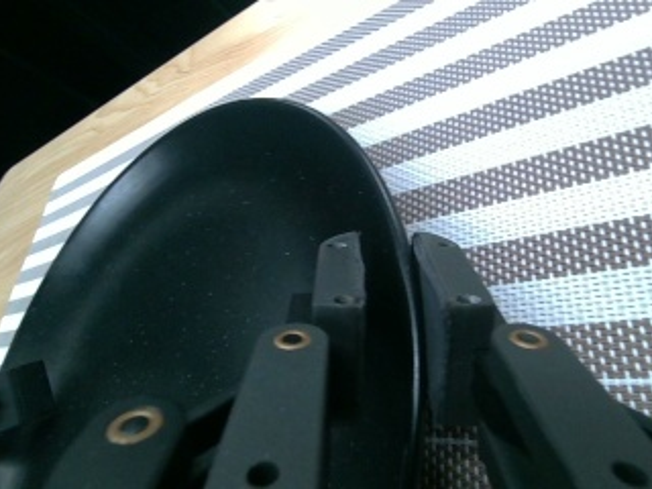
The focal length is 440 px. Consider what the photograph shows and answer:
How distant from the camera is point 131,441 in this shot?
2.09 inches

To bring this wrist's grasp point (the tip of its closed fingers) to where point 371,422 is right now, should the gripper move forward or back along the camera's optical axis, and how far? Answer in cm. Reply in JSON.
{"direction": "back", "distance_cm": 2.5}

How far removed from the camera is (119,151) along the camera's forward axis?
0.30m

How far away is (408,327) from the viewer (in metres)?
0.09

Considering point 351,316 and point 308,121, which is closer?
point 351,316

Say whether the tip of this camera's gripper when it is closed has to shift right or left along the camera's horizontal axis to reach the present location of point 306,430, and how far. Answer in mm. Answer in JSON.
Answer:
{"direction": "left", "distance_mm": 17}

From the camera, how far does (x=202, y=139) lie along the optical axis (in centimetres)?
18.4

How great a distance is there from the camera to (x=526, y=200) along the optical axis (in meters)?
0.11

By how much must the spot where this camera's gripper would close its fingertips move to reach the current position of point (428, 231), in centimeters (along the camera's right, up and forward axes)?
(1.5, 1.0, 1.6)

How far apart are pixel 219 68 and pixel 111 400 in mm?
185

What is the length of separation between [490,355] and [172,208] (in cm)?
16.5

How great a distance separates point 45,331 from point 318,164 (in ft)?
0.53

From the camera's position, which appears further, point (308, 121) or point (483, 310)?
point (308, 121)

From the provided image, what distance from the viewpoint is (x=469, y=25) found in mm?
148

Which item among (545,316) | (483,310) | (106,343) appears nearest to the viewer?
(483,310)

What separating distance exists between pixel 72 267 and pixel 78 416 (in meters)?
0.07

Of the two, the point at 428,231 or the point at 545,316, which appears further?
the point at 428,231

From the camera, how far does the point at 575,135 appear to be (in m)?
0.11

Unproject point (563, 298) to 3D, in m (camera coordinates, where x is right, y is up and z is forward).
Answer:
(0.054, -0.012, 0.098)

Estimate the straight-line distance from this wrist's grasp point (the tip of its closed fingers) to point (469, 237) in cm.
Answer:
2.6

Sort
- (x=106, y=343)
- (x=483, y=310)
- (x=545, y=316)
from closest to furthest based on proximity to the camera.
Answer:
(x=483, y=310)
(x=545, y=316)
(x=106, y=343)

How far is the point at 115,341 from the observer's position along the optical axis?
0.628ft

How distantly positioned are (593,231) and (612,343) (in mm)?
26

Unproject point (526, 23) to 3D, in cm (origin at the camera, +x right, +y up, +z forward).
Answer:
(6.2, 6.9, 13.3)

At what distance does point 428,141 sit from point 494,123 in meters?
0.02

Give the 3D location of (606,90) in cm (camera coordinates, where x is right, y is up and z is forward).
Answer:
(7.2, 4.0, 10.9)

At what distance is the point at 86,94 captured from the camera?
1.16m
